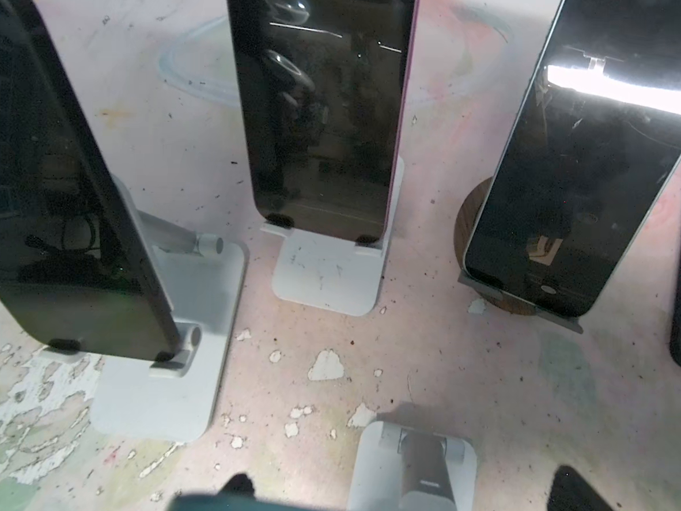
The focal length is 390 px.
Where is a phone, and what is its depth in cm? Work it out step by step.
Position in the image: (659, 14)
Opposite edges: (526, 90), (680, 156)
Span in the image = sqrt((680 - 526)^2 + (156 - 90)^2) = 168 px
True span ≈ 7.2 cm
Distance = focal length * true span / span in the image = 390 * 7.2 / 168 = 16.7 cm
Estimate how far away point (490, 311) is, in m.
0.252
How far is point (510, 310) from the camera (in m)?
0.250
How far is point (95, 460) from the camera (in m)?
0.222
